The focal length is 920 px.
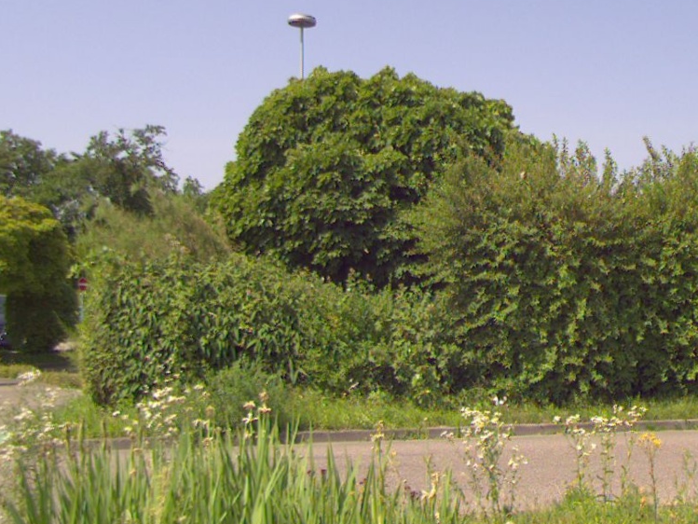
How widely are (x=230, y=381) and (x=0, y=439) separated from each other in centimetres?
240

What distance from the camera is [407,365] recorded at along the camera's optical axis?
11.6 m

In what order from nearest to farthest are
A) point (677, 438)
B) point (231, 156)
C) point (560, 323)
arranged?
point (677, 438) → point (560, 323) → point (231, 156)

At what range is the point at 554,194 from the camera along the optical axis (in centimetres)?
1159

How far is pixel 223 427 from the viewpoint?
33.8 feet

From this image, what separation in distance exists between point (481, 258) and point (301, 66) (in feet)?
17.4

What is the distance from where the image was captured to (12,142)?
274 feet

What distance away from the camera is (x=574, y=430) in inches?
409

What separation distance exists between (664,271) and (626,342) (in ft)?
3.51

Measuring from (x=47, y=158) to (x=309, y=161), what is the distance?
2912 inches

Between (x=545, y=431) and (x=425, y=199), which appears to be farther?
(x=425, y=199)

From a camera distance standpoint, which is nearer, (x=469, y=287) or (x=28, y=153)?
(x=469, y=287)

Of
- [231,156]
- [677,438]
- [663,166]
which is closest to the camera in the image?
[677,438]

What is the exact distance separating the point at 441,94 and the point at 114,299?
604 cm

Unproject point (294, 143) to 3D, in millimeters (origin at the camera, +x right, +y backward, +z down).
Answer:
(-834, -14854, -1804)

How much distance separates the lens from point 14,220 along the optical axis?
24414mm

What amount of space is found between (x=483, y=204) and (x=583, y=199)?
1325mm

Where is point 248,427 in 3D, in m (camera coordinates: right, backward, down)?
(-1.09, -10.45, 1.78)

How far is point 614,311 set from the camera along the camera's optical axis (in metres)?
11.9

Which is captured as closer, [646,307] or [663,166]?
[646,307]

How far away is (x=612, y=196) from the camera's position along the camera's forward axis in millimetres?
11513

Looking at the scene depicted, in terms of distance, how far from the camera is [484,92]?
1730 cm

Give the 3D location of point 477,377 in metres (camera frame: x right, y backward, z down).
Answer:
(1.71, -12.01, 1.47)
